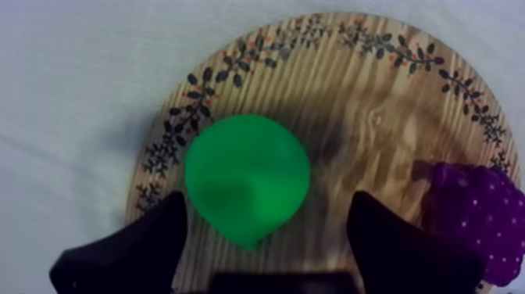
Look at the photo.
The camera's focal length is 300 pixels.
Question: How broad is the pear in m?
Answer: 0.07

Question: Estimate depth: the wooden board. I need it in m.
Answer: 0.20

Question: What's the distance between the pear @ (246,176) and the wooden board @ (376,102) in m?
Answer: 0.11

